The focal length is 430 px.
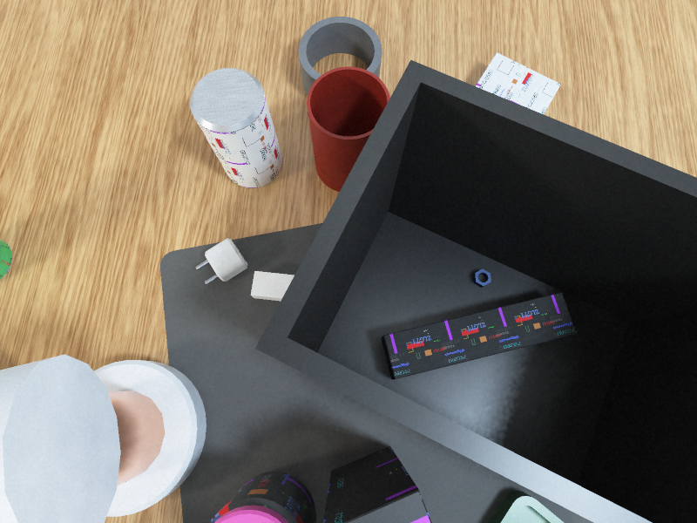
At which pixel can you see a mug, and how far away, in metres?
[343,114], 0.466 metres

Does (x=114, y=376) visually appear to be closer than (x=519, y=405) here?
Yes

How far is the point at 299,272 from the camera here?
238 millimetres

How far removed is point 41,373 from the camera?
0.737 feet

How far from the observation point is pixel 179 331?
1.467 feet

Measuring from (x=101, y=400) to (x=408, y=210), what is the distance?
1.034 feet

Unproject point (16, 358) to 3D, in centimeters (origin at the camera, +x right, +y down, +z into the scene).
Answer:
(-33.7, 9.8, 43.9)

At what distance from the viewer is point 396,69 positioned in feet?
1.75

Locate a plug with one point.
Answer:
[224, 261]

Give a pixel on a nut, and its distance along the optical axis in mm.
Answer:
[484,275], 458 mm

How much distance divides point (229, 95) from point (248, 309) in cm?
20.9

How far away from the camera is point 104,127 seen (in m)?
0.51

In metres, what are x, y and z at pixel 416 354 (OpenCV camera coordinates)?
(0.064, 0.087, 0.407)

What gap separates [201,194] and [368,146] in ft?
0.95

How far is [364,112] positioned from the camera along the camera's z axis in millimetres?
456

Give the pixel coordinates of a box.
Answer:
[477,336]

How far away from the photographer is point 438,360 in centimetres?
40.6

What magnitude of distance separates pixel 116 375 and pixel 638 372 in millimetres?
481

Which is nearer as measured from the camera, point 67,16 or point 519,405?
point 519,405

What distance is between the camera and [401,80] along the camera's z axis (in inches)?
10.64
